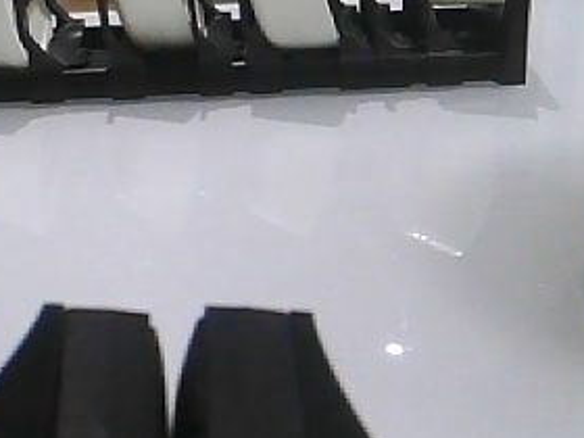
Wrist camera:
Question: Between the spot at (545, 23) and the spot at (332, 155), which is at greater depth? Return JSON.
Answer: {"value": "spot at (545, 23)"}

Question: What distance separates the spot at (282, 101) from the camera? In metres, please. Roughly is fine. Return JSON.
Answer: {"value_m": 0.69}

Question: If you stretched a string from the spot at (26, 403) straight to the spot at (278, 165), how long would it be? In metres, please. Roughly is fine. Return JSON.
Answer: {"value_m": 0.51}

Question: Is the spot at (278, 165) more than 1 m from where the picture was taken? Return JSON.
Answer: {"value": false}

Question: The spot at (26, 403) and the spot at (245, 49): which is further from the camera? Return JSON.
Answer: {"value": "spot at (245, 49)"}

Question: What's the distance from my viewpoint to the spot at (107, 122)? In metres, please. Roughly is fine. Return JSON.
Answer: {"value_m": 0.67}

